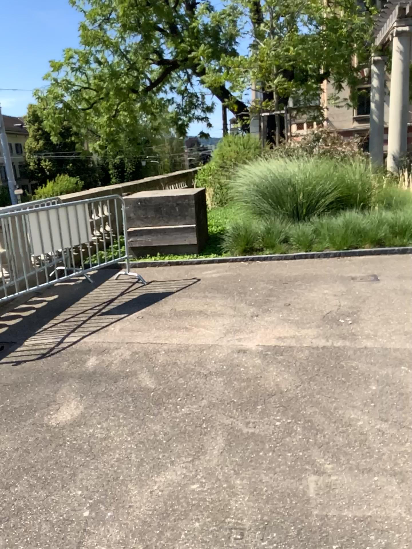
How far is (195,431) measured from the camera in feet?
8.09

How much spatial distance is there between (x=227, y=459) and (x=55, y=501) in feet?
2.68

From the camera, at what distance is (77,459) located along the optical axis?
2.33 m

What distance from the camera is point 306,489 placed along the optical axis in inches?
76.9

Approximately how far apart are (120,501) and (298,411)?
3.55 ft

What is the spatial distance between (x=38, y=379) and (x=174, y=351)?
1014 mm

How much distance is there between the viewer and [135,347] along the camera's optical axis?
3670 mm

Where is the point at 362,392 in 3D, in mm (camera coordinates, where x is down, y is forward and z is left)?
(738, 2666, -938)

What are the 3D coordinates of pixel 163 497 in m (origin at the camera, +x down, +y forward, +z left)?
(1.02, 1.99, 0.19)

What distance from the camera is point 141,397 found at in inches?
114

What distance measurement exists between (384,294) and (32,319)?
137 inches

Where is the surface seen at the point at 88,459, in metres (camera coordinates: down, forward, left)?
(0.99, 2.32, 0.61)

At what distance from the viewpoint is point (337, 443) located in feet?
7.31

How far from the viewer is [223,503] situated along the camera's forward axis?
192 centimetres

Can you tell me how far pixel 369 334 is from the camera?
3.46 meters

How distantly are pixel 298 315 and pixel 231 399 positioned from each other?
1419mm

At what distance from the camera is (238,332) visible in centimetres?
375

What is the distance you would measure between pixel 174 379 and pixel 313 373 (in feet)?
3.09
